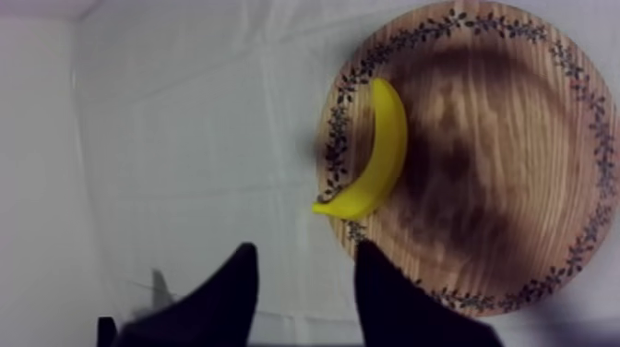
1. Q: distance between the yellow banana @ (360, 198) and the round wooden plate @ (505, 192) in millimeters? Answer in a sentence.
The actual distance between the yellow banana @ (360, 198) and the round wooden plate @ (505, 192) is close to 139 mm.
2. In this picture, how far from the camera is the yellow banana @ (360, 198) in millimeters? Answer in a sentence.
Relative to the camera, the yellow banana @ (360, 198) sits at a depth of 332 mm.
